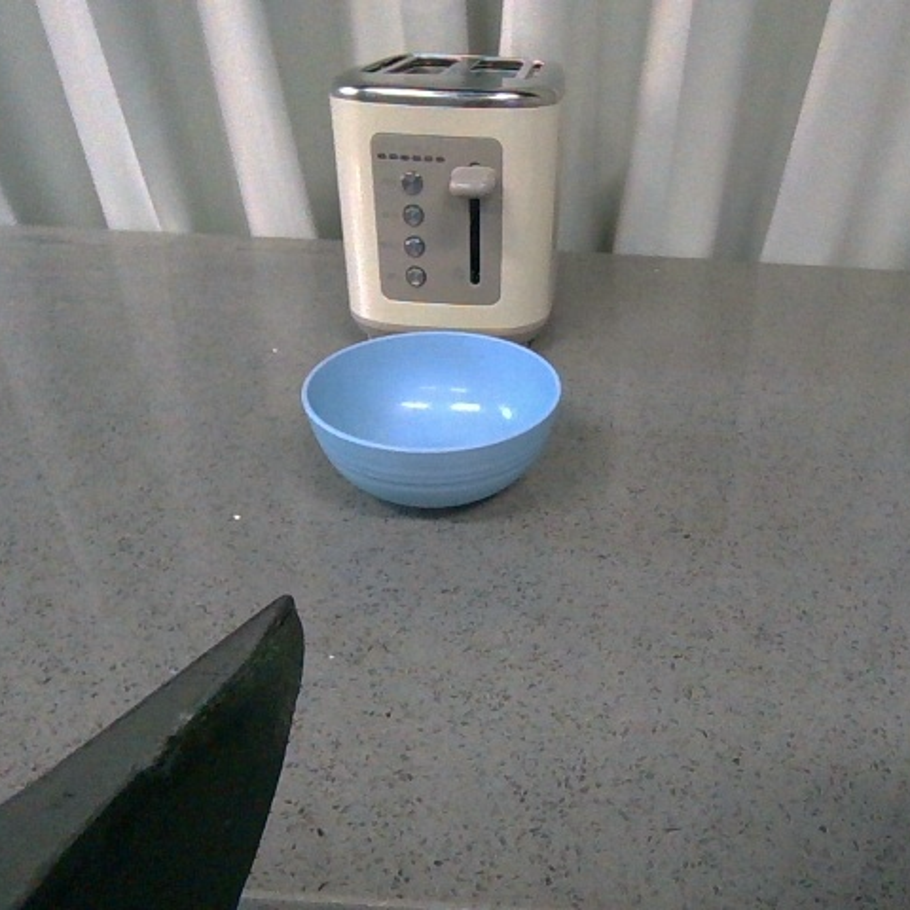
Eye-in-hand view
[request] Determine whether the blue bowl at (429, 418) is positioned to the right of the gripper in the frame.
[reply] No.
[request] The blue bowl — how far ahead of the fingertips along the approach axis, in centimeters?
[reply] 32.8
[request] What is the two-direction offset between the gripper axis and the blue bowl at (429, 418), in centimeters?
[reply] left by 7.4 and down by 13.2
